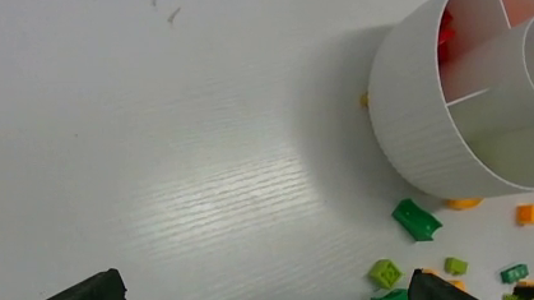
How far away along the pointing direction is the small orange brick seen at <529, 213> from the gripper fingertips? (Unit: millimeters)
196 mm.

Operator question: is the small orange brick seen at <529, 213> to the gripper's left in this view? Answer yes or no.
No.

